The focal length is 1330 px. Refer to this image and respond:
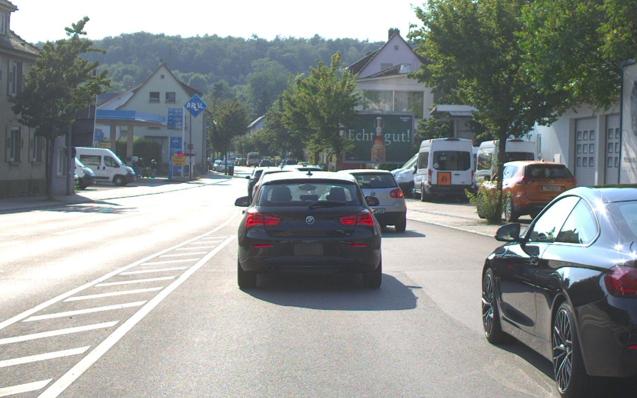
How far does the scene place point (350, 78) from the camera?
231 feet

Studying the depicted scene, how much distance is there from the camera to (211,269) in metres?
19.5

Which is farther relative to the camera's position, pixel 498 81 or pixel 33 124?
pixel 33 124

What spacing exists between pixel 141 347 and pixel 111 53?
47803 millimetres

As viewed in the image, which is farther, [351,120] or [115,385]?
[351,120]

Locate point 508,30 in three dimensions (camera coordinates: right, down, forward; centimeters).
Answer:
(462, -408, 3240)

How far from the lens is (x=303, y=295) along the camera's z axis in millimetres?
15658

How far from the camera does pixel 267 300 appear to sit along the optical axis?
49.8 feet

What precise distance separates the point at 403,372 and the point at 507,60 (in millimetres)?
24045

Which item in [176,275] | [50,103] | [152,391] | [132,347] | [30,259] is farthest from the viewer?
[50,103]

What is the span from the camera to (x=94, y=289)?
16.5 m

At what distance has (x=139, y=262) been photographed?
20.9 meters

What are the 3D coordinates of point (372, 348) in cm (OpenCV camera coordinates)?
(45, 126, 1131)

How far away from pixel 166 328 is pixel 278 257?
3.02 metres

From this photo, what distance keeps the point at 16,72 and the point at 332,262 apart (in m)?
45.4

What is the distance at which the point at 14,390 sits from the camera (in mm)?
9282

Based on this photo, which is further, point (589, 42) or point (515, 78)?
point (515, 78)

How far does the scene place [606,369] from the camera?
788 cm

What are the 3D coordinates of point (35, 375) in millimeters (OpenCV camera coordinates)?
(-2097, 1296, 9924)

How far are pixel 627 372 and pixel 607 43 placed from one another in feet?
66.1

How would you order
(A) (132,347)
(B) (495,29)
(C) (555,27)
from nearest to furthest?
(A) (132,347)
(C) (555,27)
(B) (495,29)

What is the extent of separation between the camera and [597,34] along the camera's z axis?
83.4 ft

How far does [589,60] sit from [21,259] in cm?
1134
